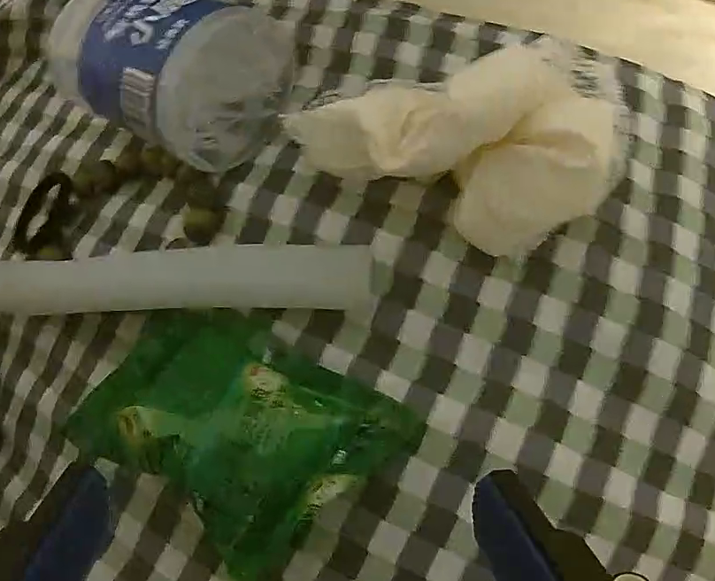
Range to the long white tube at (162,280)?
(A) 166 millimetres
(B) 349 millimetres
(C) 79 millimetres
(D) 37 millimetres
(A) 166 millimetres
how far away is the green snack packet at (242,430) from the camera in this shot
(A) 138 millimetres
(B) 619 millimetres
(C) 65 millimetres
(D) 293 millimetres
(A) 138 millimetres
Of the crumpled cream cloth at (507,147) and the surface at (621,100), is the latter farther from the camera?
(A) No
(B) Yes
(B) Yes
Is the surface at (117,135) nearer the camera than the surface at (714,191), or is it the reverse?
(A) the surface at (714,191)
(B) the surface at (117,135)
(A) the surface at (714,191)
How far is the surface at (293,164) from me, looking through this camera?
(A) 191 millimetres
(B) 130 millimetres
(A) 191 millimetres
dist the long white tube at (162,280) to the green snack packet at (242,430)?
(A) 85 millimetres
(B) 123 millimetres
(C) 58 millimetres
(D) 40 millimetres
(C) 58 millimetres
Is it the case that the surface at (319,31) lies farther from the camera than the surface at (113,475)?
(A) Yes
(B) No
(A) Yes
the depth at the surface at (370,507)?
(A) 36 millimetres
(B) 147 millimetres
(C) 92 millimetres
(D) 57 millimetres
(B) 147 millimetres
